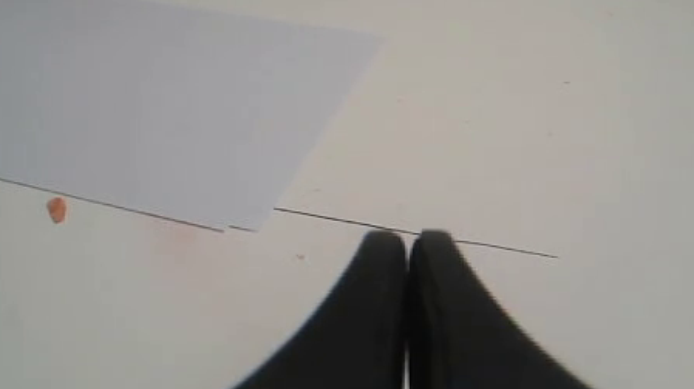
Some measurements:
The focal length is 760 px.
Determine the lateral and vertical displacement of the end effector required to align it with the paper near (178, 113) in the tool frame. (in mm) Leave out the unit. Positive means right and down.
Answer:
-130, 89
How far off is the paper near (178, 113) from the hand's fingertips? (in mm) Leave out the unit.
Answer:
373
